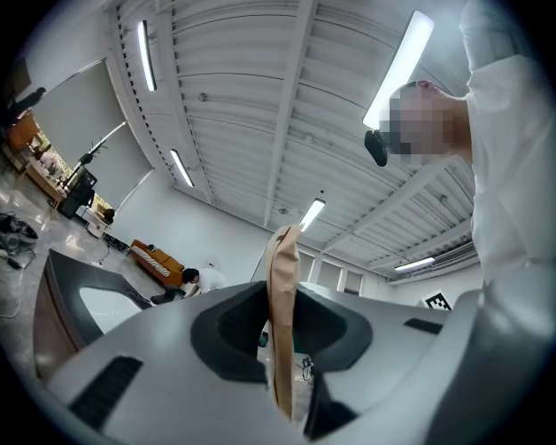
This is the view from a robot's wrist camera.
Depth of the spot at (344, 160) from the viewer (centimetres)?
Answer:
162.6 cm
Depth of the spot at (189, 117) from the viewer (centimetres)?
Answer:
175.3 cm
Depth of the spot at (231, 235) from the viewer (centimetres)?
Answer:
380.3 cm
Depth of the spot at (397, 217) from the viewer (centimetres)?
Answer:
202.2 cm
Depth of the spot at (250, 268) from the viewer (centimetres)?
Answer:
352.8 cm
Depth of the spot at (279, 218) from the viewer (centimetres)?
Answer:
363.7 cm
